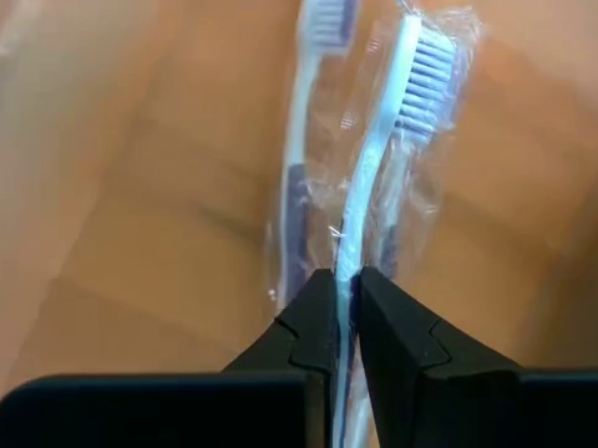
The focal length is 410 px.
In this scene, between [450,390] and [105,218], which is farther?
[105,218]

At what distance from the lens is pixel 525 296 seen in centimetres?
15.6

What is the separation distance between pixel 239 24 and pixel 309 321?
97 millimetres

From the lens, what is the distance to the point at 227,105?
0.128 meters

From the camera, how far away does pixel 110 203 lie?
0.419 feet

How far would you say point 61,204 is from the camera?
4.95 inches

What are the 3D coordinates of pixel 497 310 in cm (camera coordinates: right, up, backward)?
(7.8, -3.4, -15.5)

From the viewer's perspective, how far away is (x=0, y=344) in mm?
130

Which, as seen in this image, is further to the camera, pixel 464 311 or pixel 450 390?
pixel 464 311

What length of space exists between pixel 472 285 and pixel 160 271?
0.113 metres

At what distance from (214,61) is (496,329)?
0.465 ft

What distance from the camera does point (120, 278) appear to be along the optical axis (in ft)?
0.431

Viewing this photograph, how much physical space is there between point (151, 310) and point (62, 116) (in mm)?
65

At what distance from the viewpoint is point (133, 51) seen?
12.2cm

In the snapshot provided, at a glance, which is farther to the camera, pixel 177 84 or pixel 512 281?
pixel 512 281

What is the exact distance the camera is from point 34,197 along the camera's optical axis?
124 mm

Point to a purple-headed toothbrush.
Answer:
[325,25]

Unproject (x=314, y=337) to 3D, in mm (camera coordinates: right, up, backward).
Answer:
(3, -19, -68)
